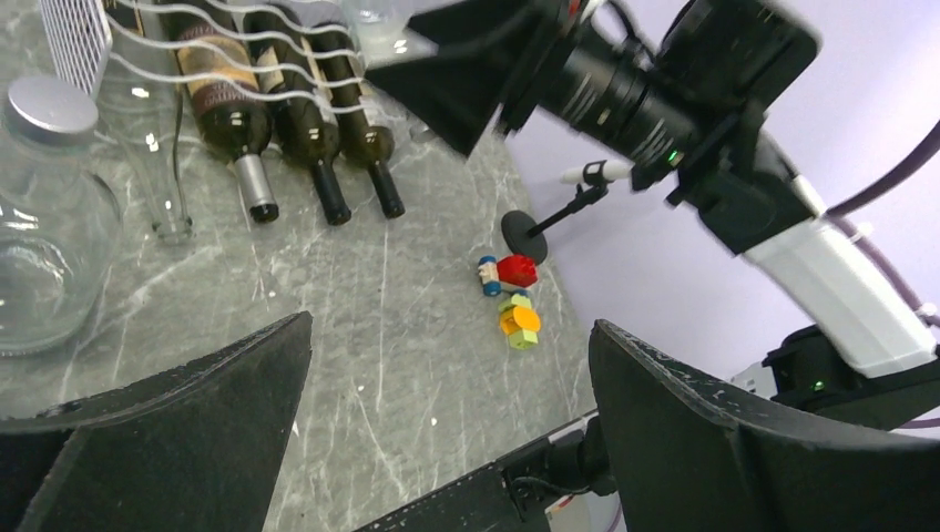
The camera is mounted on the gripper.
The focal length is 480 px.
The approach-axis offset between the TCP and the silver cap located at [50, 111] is 0.11 meters.
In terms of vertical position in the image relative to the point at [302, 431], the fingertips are further up.
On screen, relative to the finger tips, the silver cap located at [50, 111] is higher.
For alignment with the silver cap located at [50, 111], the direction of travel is left.
